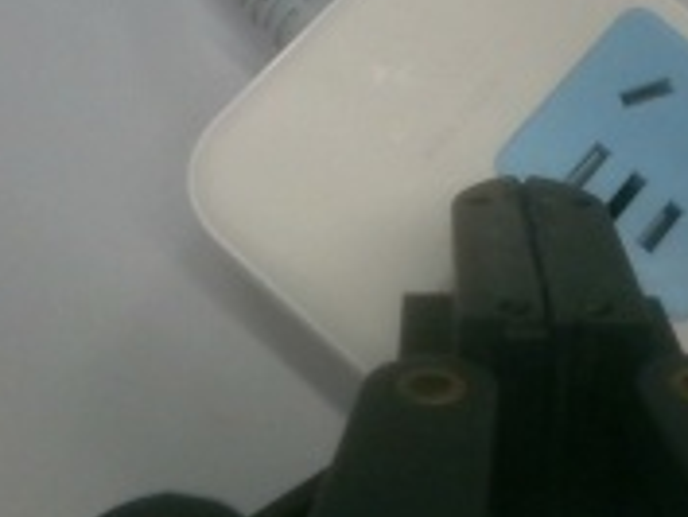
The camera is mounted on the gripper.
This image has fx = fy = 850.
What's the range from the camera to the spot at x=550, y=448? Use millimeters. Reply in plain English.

The camera's distance to the spot at x=550, y=448 comes out to 79 millimetres.

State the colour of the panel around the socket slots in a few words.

Light blue

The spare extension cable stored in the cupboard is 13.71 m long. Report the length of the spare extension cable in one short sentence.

The spare extension cable is 13.71 m long.

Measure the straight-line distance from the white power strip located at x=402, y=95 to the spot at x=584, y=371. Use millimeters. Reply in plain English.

A string stretched from the white power strip located at x=402, y=95 to the spot at x=584, y=371 would measure 55 millimetres.

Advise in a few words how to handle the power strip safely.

Grip the casing, avoid the slots

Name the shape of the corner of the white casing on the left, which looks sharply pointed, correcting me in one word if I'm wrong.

Rounded

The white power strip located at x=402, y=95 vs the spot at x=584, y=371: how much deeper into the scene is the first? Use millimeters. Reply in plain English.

From the camera, the white power strip located at x=402, y=95 is more distant than the spot at x=584, y=371 by 41 millimetres.

